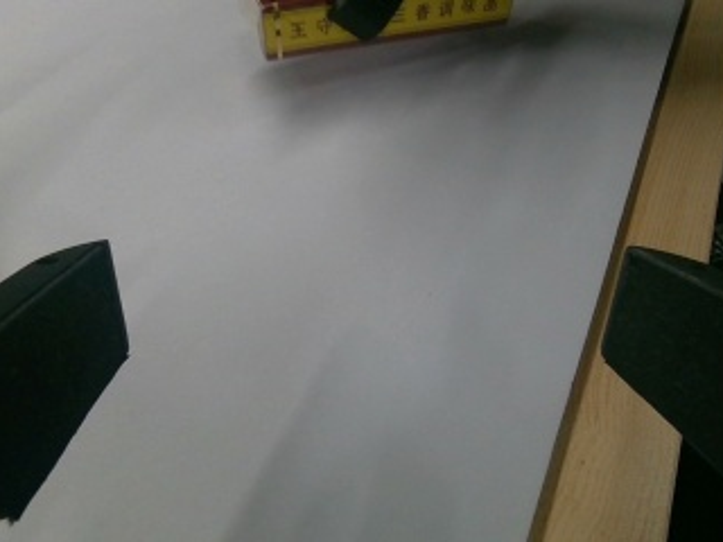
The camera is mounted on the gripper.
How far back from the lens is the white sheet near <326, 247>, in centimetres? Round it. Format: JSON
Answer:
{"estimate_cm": 19}
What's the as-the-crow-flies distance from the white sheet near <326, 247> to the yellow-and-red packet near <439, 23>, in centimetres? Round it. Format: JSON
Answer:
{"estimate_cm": 16}
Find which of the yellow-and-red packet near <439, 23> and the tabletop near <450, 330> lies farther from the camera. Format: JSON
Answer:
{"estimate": "yellow-and-red packet"}
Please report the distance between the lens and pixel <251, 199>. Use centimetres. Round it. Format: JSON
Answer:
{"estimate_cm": 20}
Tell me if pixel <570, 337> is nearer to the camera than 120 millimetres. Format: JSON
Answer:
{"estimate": false}
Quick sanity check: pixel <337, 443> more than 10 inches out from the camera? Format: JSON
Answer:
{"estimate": false}
